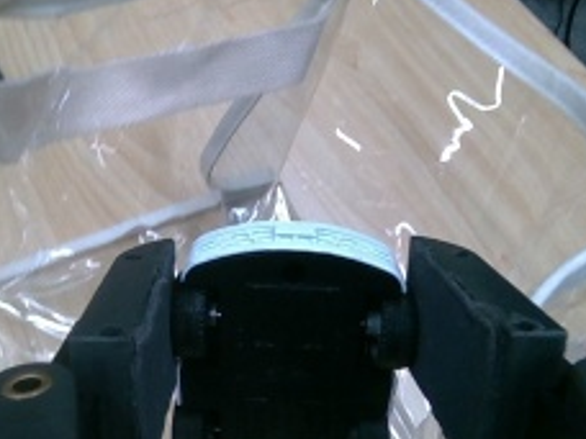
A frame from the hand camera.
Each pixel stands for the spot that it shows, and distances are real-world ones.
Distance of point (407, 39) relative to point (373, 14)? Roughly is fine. Around 3cm.
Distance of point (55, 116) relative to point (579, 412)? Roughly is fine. Around 17cm.
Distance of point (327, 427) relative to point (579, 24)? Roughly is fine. Around 173cm.
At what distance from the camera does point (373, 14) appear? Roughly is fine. Around 45cm.
